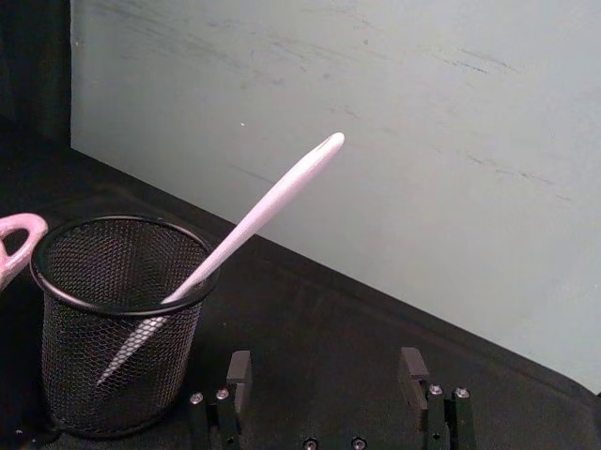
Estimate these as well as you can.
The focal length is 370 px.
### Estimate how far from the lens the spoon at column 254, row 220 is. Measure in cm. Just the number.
18.6

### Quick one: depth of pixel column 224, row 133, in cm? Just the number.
75.8

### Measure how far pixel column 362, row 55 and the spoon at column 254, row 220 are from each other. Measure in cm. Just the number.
54.4

